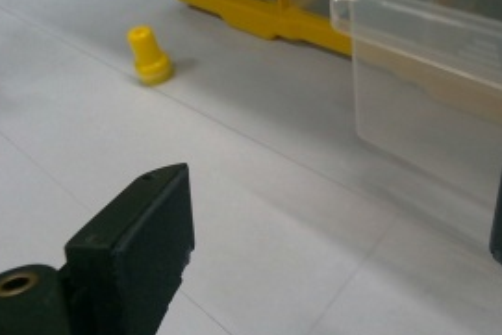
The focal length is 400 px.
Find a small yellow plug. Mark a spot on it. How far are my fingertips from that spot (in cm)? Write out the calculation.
Where the fingertips would meet: at (336, 191), depth ≈ 11.2 cm
Small yellow plug: at (154, 65), depth ≈ 28.9 cm
Ahead = object depth − fingertip depth = 28.9 − 11.2 = 17.7 cm
Right of the fingertips ≈ -11.7 cm
Down from the fingertips ≈ -8.0 cm
Straight-line distance = √(ahead² + right² + down²) = √(17.7² + (-11.7)² + (-8.0)²) = 22.7 cm
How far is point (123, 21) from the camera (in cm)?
37.4
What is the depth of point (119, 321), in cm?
6.6
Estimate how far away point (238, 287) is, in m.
0.186
